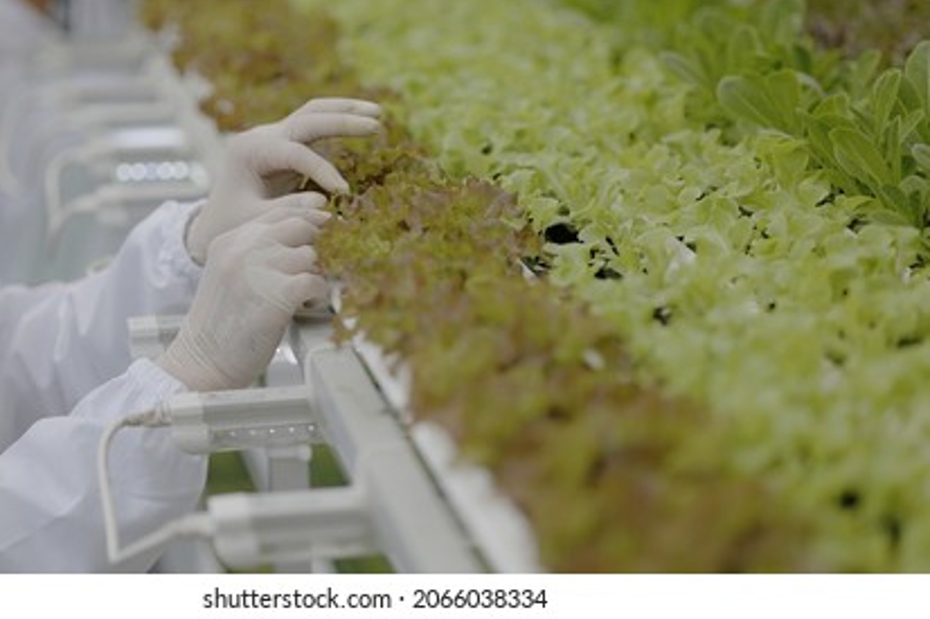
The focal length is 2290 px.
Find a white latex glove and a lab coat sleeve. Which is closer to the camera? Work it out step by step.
White latex glove: pixel (278, 165), depth: about 184.8 cm
Lab coat sleeve: pixel (25, 329), depth: about 214.3 cm
Depths: 184.8 < 214.3
Closer: white latex glove
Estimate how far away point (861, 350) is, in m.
1.480
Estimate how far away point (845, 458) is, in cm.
135.7
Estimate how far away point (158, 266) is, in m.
2.016
